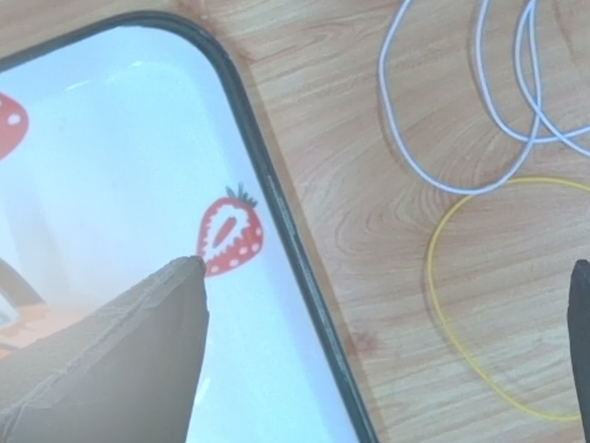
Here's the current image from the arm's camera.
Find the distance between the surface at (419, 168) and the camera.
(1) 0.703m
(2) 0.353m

2

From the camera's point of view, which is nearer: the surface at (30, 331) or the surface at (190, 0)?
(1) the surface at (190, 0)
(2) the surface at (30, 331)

2

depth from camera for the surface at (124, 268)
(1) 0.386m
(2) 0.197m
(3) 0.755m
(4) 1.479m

1

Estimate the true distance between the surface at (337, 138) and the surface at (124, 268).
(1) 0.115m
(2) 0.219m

1

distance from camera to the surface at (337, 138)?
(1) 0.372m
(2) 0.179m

1

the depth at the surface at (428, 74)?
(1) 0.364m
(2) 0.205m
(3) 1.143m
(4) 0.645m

1

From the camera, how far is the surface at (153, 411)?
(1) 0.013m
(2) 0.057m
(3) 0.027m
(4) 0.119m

4

